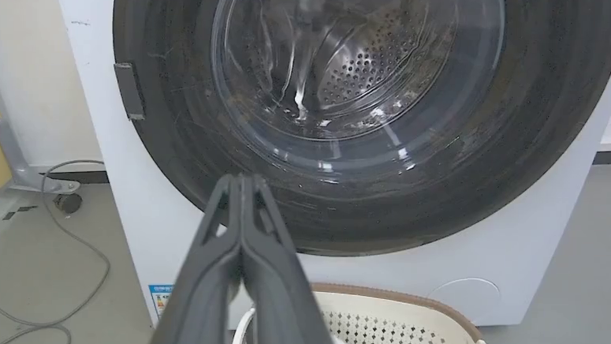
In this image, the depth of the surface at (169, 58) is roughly 38.9 cm.
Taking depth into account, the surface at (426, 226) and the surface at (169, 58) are 35.9 cm apart.
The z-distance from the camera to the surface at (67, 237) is 89.8 cm.
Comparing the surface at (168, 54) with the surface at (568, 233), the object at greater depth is the surface at (568, 233).
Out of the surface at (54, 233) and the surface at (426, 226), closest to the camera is the surface at (426, 226).
